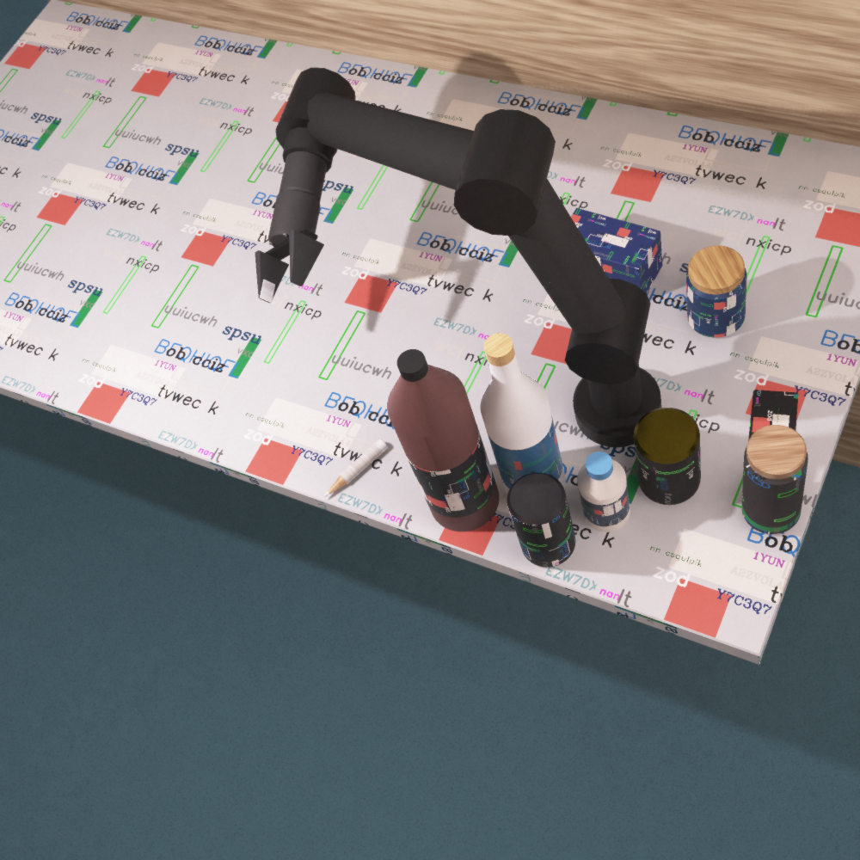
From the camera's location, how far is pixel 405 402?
48.84 inches

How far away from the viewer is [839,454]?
231.4 centimetres

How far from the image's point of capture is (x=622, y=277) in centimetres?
154.1

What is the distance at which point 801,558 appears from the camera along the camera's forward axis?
225.0cm

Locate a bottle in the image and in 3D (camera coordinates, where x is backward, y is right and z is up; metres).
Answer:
[604, 493], at (-1.336, 0.197, -0.072)

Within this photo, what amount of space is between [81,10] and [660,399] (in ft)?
4.472

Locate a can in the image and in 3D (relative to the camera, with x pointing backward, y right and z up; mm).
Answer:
(667, 455), at (-1323, 266, -28)

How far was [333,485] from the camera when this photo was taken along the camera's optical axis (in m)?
1.507

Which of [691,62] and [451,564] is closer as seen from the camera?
[691,62]

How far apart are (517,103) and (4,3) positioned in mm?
2534

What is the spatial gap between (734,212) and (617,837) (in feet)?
3.624

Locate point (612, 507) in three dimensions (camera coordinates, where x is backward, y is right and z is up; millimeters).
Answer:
(-1359, 210, -90)

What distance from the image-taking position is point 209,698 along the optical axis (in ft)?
7.708

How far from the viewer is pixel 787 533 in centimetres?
136.4

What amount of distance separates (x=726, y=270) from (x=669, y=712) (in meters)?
1.008

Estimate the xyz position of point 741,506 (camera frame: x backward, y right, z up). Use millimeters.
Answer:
(-1383, 365, -90)

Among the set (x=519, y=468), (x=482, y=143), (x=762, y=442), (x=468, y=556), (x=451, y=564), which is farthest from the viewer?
(x=451, y=564)

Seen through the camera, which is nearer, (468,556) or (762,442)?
(762,442)

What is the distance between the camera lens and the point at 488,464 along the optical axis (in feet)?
4.582
